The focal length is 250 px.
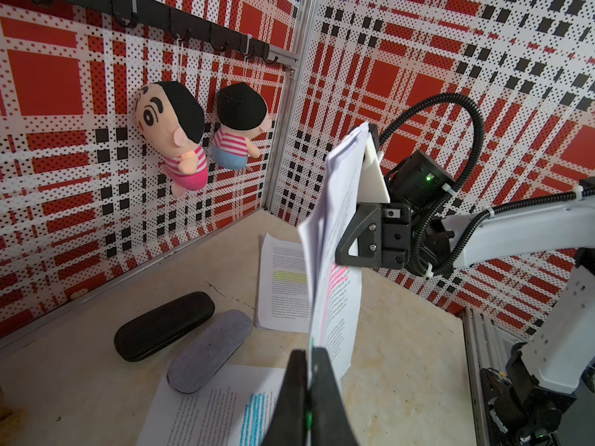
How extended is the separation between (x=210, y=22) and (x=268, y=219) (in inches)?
20.99

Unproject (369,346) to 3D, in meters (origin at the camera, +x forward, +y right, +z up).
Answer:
(0.549, 0.160, -0.254)

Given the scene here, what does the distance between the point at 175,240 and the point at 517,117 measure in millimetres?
880

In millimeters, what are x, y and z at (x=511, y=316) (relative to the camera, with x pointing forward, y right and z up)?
(699, 616, -252)

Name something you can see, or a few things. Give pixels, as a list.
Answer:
- yellow-band document (282, 286)

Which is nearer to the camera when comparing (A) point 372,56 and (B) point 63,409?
(B) point 63,409

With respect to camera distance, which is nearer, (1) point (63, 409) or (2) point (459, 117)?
(1) point (63, 409)

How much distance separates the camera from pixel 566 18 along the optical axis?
47.3 cm

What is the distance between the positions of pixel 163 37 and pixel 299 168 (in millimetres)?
515

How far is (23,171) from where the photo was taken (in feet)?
1.166

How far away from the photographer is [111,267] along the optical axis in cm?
54.9

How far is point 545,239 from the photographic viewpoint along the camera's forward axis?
11.95 inches

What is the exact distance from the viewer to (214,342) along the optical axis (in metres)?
0.432

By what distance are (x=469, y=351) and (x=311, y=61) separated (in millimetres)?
852

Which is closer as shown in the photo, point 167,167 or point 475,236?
point 475,236

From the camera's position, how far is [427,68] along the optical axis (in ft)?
1.983

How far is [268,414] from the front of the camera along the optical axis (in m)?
0.401

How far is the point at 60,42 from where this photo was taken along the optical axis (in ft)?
1.056
